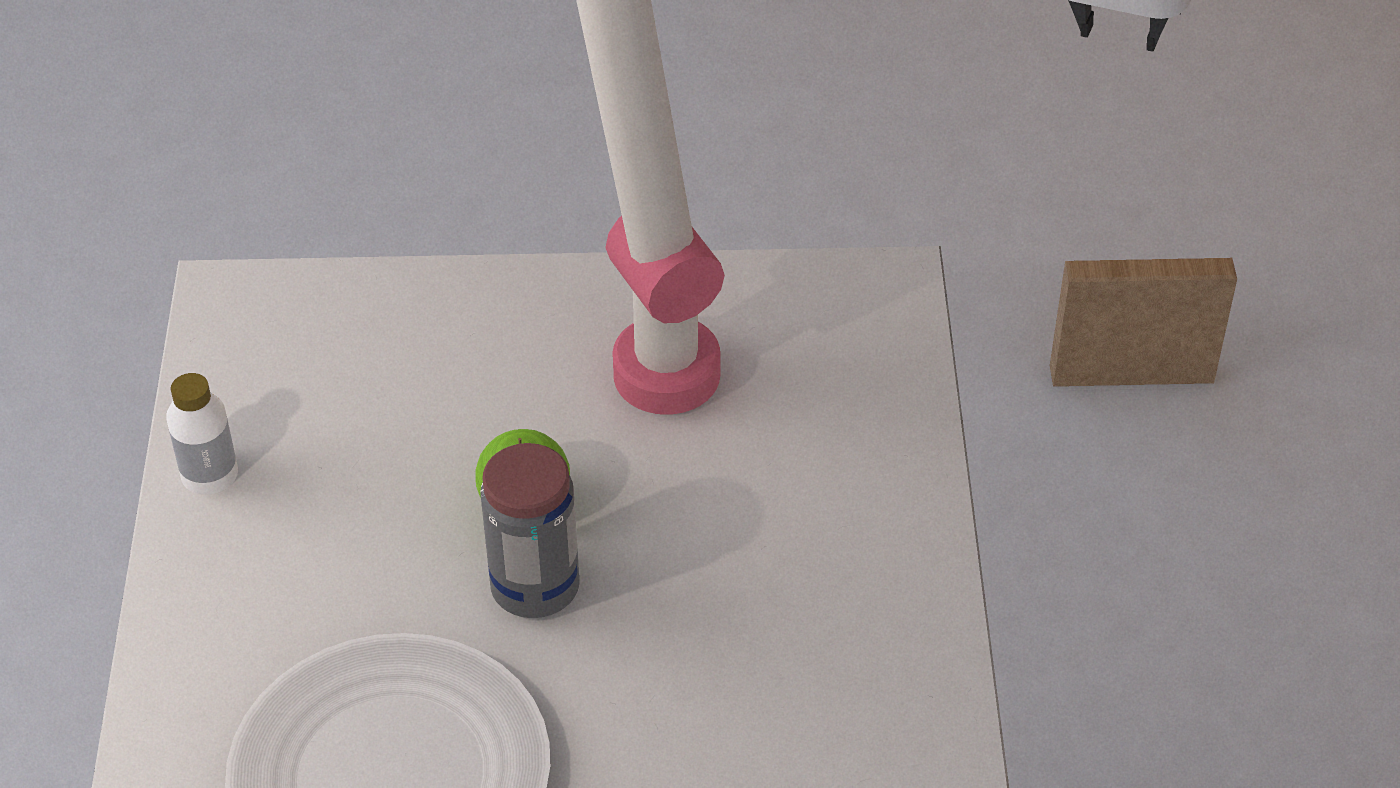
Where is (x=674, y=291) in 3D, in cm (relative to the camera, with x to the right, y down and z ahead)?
(-2.1, -8.2, 199.7)

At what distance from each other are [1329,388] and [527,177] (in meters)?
1.18

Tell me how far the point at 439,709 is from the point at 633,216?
16.19 inches

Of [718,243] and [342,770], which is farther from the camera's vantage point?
[718,243]

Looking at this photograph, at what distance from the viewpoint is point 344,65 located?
379.2 centimetres

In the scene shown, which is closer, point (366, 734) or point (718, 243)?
point (366, 734)

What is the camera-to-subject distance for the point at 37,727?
2.98m

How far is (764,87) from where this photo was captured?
12.318 ft

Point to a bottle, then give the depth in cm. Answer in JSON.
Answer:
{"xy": [200, 436], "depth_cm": 199.2}

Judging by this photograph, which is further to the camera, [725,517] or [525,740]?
[725,517]

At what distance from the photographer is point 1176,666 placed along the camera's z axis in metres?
3.04

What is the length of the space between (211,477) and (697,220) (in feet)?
5.29

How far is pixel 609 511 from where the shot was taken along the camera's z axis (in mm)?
2031

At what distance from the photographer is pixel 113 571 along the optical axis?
10.297 feet

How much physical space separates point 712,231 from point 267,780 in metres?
1.81

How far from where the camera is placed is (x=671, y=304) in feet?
6.58

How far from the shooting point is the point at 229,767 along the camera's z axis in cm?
184.7

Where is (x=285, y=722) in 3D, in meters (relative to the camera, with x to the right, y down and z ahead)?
(-0.314, 0.249, 1.880)
